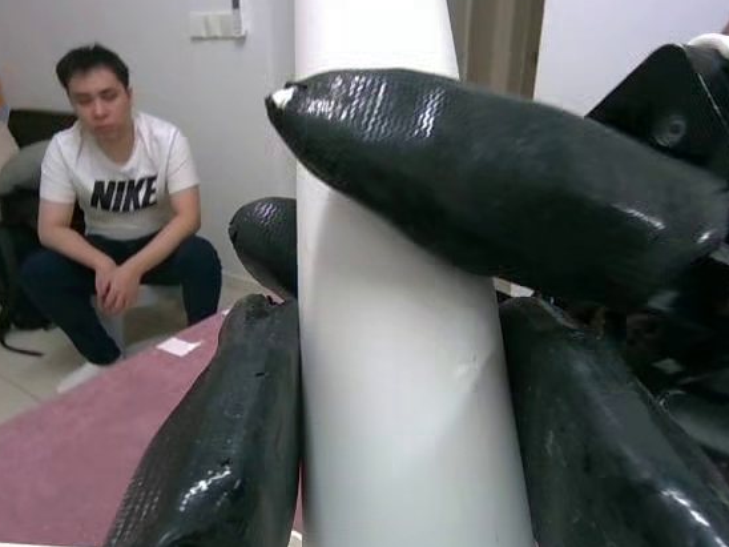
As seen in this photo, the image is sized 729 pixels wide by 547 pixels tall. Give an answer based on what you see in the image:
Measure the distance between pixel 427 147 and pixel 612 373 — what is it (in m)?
0.036

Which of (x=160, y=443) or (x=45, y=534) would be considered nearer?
(x=160, y=443)

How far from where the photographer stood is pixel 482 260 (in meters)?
0.075

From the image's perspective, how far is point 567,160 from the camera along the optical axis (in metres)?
0.065

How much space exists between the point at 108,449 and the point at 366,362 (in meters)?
0.417

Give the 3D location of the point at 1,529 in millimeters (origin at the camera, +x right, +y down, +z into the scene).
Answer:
(-240, 169, 350)

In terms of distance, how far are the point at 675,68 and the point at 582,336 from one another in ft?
0.300

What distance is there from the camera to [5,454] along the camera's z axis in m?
0.419

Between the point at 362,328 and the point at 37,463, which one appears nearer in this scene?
the point at 362,328

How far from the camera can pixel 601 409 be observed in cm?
6.2

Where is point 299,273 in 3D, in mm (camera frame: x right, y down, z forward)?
(-11, 0, 92)

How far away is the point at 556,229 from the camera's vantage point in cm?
6.5

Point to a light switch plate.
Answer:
(217, 24)

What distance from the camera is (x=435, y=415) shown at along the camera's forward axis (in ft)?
0.251

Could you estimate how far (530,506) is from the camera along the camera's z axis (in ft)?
0.257

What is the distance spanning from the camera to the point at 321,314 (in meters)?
0.085

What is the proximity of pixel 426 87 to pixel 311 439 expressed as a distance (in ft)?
0.174
